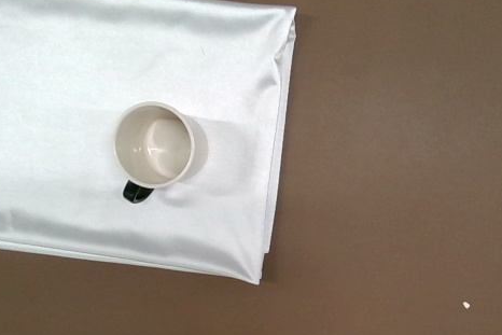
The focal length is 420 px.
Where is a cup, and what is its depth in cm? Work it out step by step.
Location: (156, 136)
Endpoints: (155, 102), (155, 187)
Size in the image = 187 - 102 = 85 px
True size ≈ 10.2 cm
Depth = focal length · true size / size in the image = 420 · 10.2 / 85 = 50.4 cm
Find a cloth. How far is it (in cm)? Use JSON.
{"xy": [53, 57], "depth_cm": 53.1}
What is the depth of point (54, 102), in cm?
54.0
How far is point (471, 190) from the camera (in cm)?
54.2
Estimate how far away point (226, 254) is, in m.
0.551
